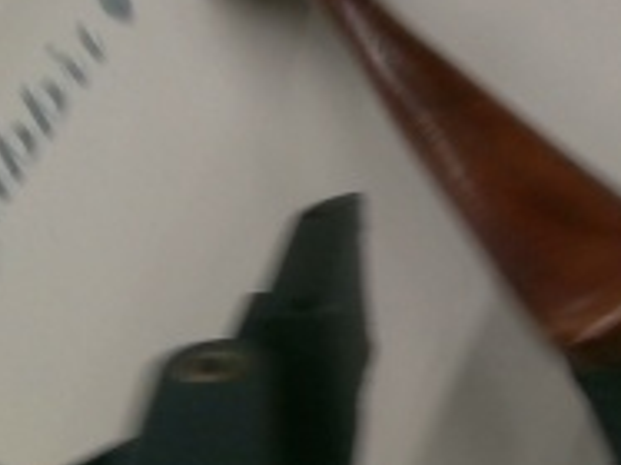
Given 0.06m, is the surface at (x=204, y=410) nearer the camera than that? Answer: no
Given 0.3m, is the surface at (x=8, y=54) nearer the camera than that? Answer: yes
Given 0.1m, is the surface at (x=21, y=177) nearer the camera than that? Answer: no
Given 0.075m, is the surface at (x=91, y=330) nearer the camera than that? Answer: no
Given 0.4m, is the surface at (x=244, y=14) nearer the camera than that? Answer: yes
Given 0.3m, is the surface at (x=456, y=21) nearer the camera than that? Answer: yes
